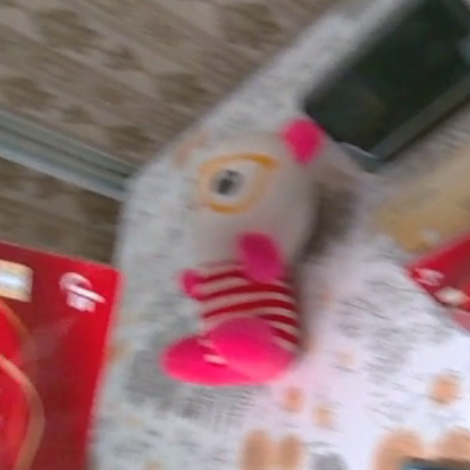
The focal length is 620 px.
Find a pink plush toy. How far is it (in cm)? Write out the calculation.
Location: (254, 212)
Edge pixels: (229, 384), (257, 134)
Size in pixels = sqrt((257 - 229)**2 + (384 - 134)**2) = 252 px
Real size ~ 18.5 cm
Depth = focal length * real size / size in pixels = 620 * 18.5 / 252 = 45.5 cm
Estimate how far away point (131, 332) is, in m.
0.72
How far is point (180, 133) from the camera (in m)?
0.77
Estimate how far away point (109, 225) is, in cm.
89.3
